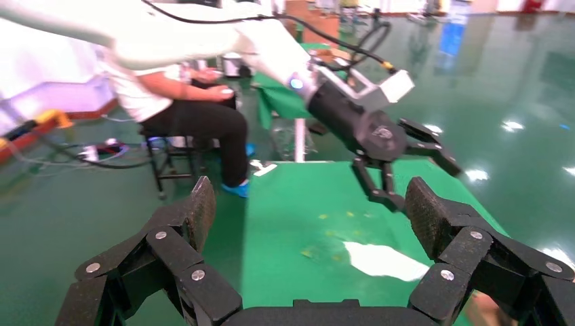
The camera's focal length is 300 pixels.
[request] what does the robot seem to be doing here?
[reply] it seems to be working over a green table with a white piece and some small scraps on it.
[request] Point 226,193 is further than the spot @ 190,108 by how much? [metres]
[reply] about 0.59 metres
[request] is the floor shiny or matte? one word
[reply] shiny
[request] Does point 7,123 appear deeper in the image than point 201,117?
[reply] yes
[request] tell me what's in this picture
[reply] a white robot arm with a dark gripper reaches over a green table, with another black gripper in the foreground and someone sitting on a stool behind.
